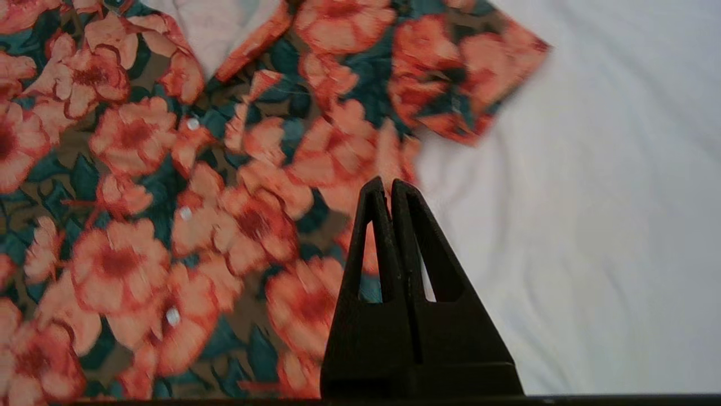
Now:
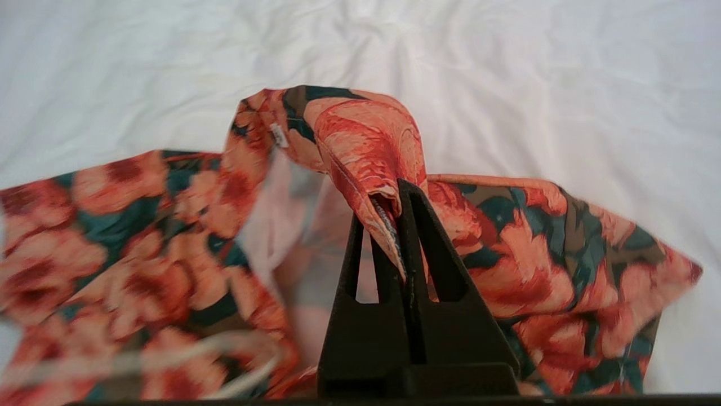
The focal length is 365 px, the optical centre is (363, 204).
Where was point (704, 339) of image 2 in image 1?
[543, 78]
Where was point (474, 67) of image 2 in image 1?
out of view
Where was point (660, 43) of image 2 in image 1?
out of view
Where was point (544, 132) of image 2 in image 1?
out of view
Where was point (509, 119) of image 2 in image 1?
out of view
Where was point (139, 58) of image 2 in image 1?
out of view
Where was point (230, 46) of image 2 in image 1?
out of view
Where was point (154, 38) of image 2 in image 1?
out of view
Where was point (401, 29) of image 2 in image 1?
out of view
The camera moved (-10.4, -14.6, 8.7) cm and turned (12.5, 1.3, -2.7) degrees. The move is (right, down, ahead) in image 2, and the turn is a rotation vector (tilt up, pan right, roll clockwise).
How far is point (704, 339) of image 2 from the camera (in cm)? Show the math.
Match in image 1: (543, 78)
Lens distortion: small
Without the rotation = (543, 78) rotated by (-12.5, -1.3, 2.7) degrees = (528, 171)
Disparity in x = 528 - 704 = -176 px
Pixels from centre = 528 - 363 = 165 px
Depth = (focal length × move right - pixels from centre × move ahead) / disparity = (365 × (-10.4) - 165 × 8.7) / (-176) = (-3796 - 1435.5) / (-176) = -5231.5 / (-176) = 29.7 cm
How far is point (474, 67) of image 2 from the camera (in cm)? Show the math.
Match in image 1: out of view, so can't triangulate
Depth ≈ 43.1 cm
